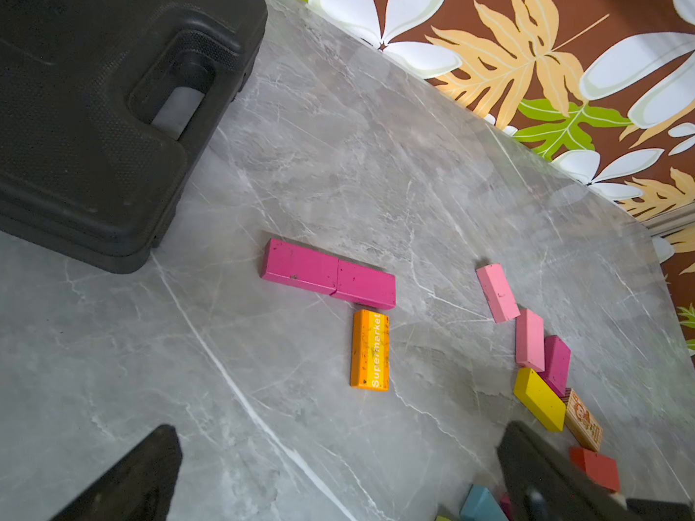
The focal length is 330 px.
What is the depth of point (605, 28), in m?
0.424
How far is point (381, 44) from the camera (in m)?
0.468
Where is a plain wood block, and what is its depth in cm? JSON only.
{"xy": [584, 421], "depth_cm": 36.6}
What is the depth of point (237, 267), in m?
0.252
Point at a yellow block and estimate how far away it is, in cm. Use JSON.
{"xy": [538, 399], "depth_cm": 34.2}
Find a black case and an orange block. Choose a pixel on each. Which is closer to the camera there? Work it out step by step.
Black case: pixel (23, 94), depth ≈ 16.1 cm
Orange block: pixel (370, 350), depth ≈ 26.6 cm
Depths: 16.1 < 26.6
Closer to the camera: black case
